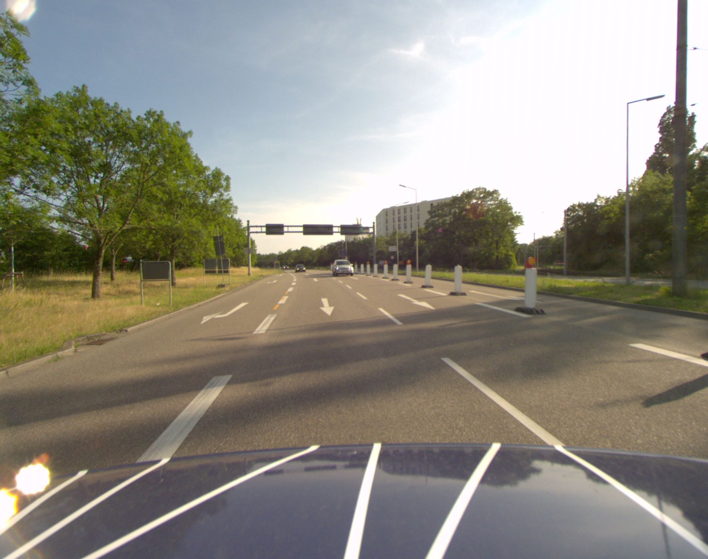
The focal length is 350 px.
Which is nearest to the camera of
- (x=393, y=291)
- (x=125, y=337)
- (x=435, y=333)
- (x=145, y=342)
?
(x=435, y=333)

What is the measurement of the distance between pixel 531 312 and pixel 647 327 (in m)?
2.46

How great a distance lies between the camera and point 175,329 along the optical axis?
1006 centimetres

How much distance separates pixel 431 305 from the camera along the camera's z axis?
12185 mm

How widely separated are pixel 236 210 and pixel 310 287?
31.7 ft

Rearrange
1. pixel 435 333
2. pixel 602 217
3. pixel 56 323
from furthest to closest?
pixel 602 217
pixel 56 323
pixel 435 333

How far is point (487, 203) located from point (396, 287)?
128 ft

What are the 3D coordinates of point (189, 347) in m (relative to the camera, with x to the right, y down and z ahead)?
(-3.41, 1.42, 7.71)

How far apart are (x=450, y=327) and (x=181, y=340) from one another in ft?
20.6

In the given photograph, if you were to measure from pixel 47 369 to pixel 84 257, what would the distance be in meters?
47.8

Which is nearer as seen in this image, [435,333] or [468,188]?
[435,333]

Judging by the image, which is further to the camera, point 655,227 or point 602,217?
point 602,217

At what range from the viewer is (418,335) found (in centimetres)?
760

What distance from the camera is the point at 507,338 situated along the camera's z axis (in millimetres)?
6917

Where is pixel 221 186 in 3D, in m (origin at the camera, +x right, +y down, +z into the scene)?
(-9.28, -6.64, 25.58)

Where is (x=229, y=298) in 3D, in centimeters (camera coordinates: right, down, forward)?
(-625, 93, 1853)

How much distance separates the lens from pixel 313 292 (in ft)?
65.2

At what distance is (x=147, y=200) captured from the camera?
69.5ft

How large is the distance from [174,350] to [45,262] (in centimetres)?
4319

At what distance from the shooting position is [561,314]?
918 centimetres

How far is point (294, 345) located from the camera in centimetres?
732

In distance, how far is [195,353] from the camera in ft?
23.2

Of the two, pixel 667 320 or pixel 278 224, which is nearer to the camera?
pixel 667 320
